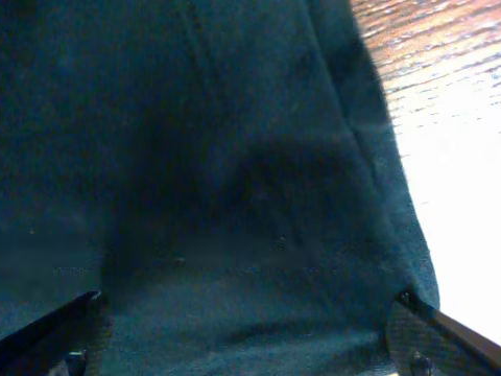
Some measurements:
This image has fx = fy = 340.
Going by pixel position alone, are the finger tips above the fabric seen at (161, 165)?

No.

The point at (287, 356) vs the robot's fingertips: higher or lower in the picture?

In the picture, the point at (287, 356) appears lower than the robot's fingertips.

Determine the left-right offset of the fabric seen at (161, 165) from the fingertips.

Measured left/right from the fingertips, the fabric seen at (161, 165) sits 2.1 cm left.

